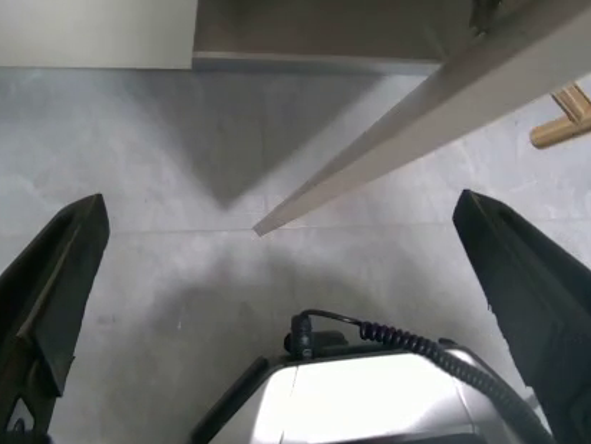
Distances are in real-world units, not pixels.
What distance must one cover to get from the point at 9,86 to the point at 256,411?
0.566m

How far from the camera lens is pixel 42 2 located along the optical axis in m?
0.422

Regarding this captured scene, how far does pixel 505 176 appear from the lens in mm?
892

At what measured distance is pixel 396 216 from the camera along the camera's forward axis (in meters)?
0.821

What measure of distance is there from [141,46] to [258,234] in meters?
0.334

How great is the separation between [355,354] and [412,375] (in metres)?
0.070

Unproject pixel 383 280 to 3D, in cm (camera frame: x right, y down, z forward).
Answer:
(14.7, 10.0, 81.2)

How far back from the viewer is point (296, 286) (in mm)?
762

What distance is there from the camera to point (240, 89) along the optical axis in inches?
28.82

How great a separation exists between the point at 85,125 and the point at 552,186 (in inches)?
32.80

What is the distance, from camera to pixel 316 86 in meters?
0.772

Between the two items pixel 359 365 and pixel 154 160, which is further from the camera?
pixel 154 160

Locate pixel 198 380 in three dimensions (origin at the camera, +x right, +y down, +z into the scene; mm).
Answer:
(-150, 243, 708)

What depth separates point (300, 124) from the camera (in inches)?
29.97

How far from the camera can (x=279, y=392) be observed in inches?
21.59

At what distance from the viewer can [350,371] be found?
1.780 feet

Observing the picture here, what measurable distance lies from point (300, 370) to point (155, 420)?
291 mm

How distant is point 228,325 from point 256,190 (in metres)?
0.216

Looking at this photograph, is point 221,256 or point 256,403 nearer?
point 256,403

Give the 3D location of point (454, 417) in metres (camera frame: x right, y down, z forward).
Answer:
(0.185, 0.229, 0.565)

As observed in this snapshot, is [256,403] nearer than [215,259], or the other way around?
[256,403]
